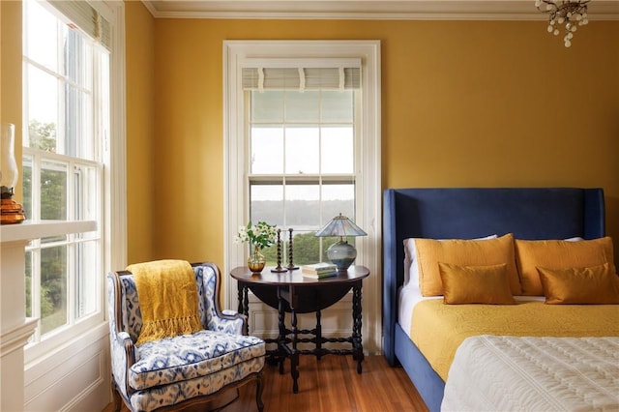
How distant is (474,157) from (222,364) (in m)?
2.68

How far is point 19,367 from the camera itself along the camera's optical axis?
1454mm

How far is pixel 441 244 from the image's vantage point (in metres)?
3.06

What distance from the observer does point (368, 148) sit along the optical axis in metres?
3.52

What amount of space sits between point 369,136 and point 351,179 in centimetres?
41

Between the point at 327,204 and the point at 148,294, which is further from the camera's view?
the point at 327,204

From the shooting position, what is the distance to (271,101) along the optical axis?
11.8 ft

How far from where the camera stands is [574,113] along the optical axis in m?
3.55

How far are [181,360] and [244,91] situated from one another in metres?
2.31

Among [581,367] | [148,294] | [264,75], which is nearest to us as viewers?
[581,367]

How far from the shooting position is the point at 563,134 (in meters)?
3.55

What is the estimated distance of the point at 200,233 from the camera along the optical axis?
138 inches

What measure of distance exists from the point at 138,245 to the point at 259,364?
140 cm

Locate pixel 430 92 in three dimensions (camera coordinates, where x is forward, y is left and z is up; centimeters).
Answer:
(353, -108, 101)

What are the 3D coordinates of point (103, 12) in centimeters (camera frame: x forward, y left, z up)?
(263, 136, 128)

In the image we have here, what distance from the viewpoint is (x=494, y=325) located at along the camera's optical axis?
218cm

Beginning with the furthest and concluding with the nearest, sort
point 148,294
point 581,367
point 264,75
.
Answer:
point 264,75 > point 148,294 > point 581,367

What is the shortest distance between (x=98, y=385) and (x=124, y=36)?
242cm

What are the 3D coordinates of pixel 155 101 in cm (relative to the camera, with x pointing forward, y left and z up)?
(349, 135, 92)

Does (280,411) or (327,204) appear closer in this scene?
(280,411)

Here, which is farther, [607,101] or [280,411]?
[607,101]

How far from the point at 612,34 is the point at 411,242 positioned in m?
2.66

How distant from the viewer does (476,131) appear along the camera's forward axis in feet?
11.6
